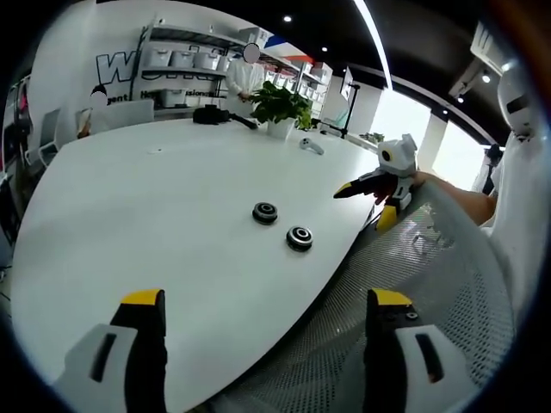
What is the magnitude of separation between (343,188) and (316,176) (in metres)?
0.206

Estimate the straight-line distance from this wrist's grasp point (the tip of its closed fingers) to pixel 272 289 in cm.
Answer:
10.5

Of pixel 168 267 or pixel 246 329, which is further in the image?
pixel 168 267

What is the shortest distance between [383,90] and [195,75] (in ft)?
16.515

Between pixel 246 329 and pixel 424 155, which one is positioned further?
pixel 424 155

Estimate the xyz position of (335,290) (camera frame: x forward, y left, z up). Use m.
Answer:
(0.242, -0.094, -0.121)

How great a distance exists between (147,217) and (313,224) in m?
0.304

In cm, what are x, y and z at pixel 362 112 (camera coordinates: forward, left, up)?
(441.0, -270.7, 292.3)

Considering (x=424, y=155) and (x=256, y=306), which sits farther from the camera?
(x=424, y=155)

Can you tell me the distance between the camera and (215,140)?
669mm

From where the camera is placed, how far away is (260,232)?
29.3cm

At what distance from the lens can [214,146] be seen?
23.57 inches

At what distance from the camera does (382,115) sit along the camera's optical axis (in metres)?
4.102

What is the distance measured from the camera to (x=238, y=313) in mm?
175

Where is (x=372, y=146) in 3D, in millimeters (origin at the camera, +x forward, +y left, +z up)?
(2900, -1868, 1179)

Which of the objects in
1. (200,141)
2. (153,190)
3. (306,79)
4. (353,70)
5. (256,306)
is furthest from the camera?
(353,70)

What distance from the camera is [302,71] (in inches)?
114.63

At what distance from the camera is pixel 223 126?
3.029 ft

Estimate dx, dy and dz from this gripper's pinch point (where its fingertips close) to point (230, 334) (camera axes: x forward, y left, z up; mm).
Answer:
(38, 48, -71)

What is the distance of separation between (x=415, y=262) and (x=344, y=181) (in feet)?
1.528

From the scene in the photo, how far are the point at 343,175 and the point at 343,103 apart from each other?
535.2 cm

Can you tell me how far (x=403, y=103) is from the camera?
357.9cm

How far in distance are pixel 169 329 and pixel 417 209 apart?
40.6 centimetres

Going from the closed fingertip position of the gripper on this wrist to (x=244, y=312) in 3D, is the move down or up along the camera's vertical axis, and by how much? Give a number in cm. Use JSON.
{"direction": "down", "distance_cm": 5.7}

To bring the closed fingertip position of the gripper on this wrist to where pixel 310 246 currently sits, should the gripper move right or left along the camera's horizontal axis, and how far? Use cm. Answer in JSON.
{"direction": "right", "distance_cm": 5.7}

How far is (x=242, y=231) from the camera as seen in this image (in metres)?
0.286

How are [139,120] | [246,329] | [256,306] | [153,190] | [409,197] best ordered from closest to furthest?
[246,329] → [256,306] → [409,197] → [153,190] → [139,120]
